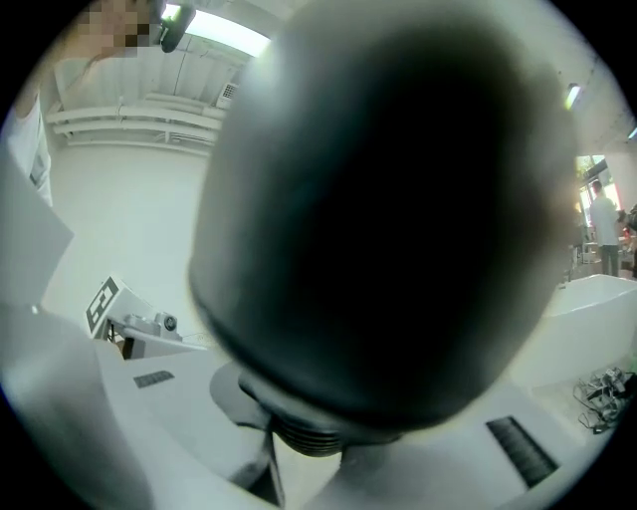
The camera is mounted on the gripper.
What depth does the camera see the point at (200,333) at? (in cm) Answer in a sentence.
The estimated depth of the point at (200,333) from the camera is 121 cm.

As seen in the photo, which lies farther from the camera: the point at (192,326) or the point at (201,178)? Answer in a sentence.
In this photo, of the point at (192,326) and the point at (201,178), the more distant one is the point at (201,178).

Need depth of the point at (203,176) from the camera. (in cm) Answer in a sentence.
From where the picture was taken, the point at (203,176) is about 142 cm away.

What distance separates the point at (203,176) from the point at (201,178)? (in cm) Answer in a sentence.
The point at (203,176) and the point at (201,178) are 4 cm apart.

